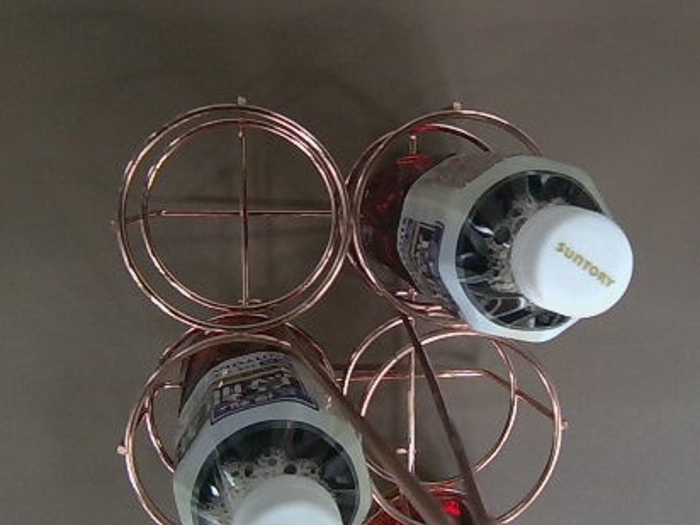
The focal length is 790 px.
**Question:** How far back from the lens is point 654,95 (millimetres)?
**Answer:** 428 mm

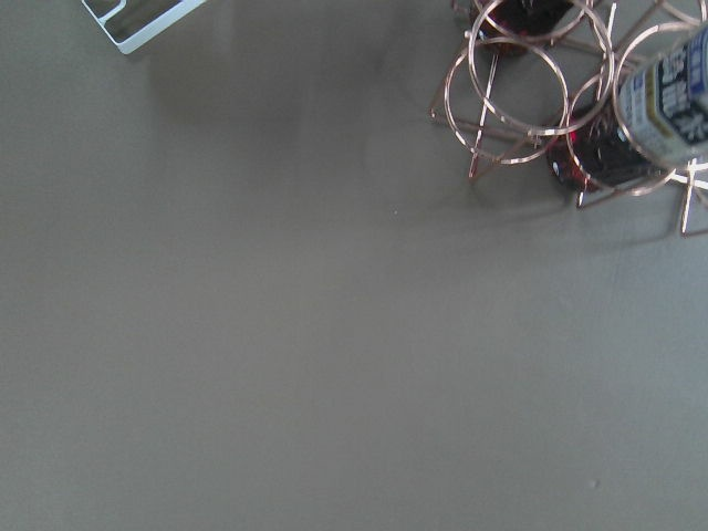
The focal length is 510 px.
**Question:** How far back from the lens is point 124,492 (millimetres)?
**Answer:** 372 mm

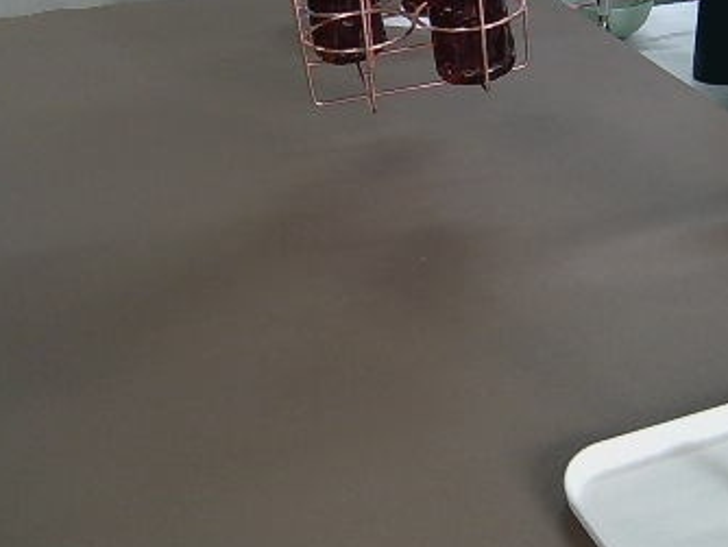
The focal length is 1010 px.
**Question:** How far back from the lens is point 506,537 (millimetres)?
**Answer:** 503 mm

